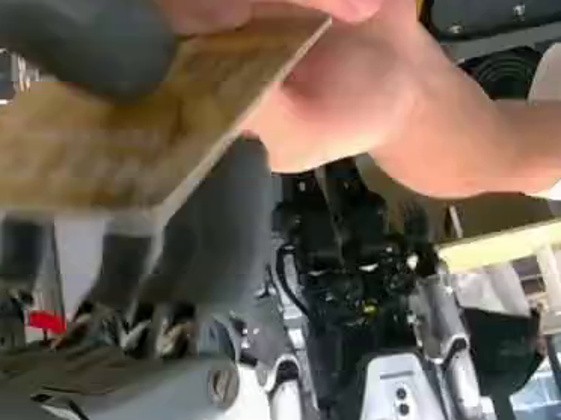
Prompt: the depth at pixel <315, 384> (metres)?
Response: Close to 1.882 m.

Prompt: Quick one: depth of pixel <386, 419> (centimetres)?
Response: 176.8 cm, roughly.

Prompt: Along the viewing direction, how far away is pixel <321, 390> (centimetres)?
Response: 187.5 cm.

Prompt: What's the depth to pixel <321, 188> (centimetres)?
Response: About 205.5 cm from the camera.

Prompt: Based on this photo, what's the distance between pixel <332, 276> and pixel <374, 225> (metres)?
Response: That's roughly 0.220 m.

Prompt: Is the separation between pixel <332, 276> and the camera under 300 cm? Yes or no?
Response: yes

